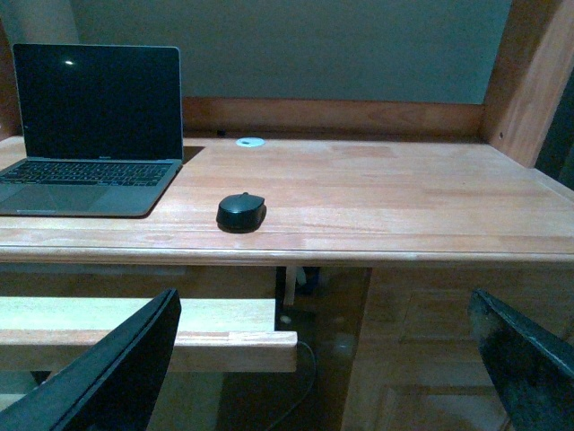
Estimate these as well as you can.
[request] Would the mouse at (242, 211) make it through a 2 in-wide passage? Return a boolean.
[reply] False
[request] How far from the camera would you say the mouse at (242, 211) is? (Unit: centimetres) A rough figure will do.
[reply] Around 45 cm
